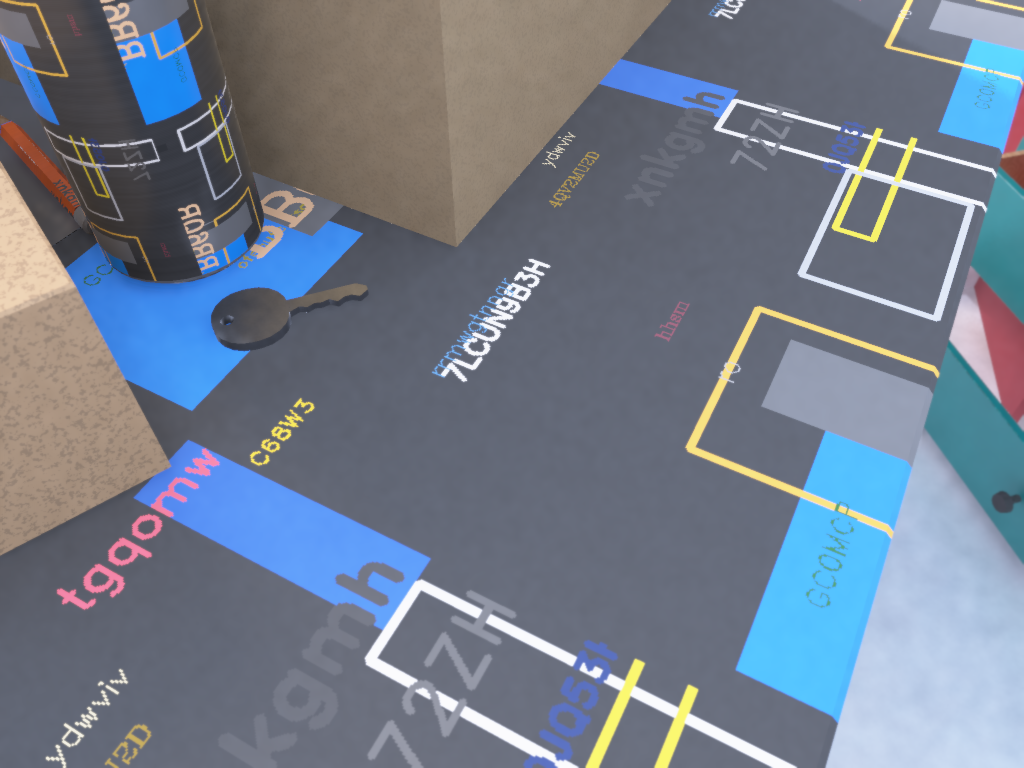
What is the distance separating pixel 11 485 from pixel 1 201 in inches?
2.61

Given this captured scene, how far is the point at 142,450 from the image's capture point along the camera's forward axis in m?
0.226

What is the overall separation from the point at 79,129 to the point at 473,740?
0.611 feet

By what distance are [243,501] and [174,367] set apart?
0.055m

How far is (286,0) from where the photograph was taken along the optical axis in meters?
0.254

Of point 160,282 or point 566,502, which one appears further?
point 160,282

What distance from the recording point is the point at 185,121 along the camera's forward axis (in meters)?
0.242

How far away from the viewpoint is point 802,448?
241 mm

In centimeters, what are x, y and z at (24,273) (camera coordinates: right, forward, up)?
(-10.3, 18.6, 2.3)

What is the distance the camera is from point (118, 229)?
0.262m

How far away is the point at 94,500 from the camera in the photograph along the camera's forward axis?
0.227 m

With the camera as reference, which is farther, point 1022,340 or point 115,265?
point 1022,340

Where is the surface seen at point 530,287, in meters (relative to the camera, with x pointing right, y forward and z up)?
(0.006, 0.282, 0.031)

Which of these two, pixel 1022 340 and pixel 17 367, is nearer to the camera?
pixel 17 367

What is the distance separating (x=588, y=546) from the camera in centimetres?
22.2

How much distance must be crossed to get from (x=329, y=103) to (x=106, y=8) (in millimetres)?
76

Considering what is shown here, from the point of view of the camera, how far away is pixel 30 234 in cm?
19.4
